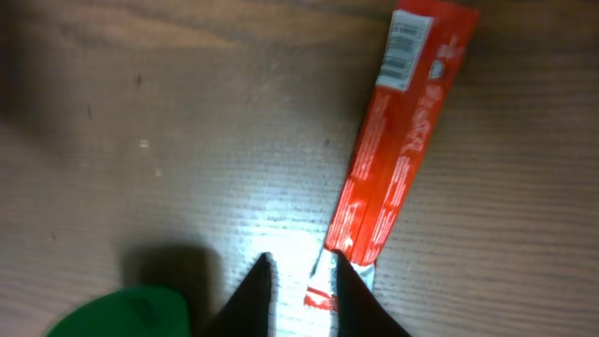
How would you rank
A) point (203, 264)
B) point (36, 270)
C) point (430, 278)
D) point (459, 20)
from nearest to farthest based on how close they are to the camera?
point (459, 20), point (430, 278), point (203, 264), point (36, 270)

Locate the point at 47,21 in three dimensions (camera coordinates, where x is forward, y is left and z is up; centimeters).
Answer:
(16.9, 14.0, 8.1)

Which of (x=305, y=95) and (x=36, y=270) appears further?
(x=36, y=270)

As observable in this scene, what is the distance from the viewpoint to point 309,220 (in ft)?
0.53

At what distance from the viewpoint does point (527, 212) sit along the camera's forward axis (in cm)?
14.1

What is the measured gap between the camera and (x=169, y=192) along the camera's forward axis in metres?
0.17

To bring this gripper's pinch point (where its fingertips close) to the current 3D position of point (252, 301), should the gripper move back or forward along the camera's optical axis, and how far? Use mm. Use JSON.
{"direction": "back", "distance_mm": 28}

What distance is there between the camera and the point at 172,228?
17.7 cm

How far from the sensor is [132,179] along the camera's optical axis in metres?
0.18

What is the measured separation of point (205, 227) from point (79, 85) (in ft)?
0.36

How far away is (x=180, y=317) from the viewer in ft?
0.53

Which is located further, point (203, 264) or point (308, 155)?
point (203, 264)

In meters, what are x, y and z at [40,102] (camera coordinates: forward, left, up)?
(0.178, 0.152, 0.038)

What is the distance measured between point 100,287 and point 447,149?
22.2 centimetres

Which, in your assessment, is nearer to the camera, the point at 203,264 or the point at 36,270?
the point at 203,264

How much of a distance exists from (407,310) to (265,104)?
0.432 ft

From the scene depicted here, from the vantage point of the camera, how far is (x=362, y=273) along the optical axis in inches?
5.84

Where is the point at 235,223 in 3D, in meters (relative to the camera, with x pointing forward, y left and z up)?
(0.169, 0.034, -0.031)

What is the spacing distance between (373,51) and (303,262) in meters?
0.11

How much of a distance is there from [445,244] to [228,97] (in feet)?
0.44

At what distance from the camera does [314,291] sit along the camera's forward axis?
0.521ft

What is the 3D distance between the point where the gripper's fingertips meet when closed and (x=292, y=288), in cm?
8.3

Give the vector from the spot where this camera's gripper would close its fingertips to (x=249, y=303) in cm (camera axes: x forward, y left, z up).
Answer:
(-3.0, 1.0, 0.6)

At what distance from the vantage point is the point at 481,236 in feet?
0.48

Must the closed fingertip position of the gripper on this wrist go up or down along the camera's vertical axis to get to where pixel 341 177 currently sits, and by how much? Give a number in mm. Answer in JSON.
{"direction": "up", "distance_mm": 30}

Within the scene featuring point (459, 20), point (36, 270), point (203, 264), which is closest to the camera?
point (459, 20)

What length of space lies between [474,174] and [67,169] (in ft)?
0.75
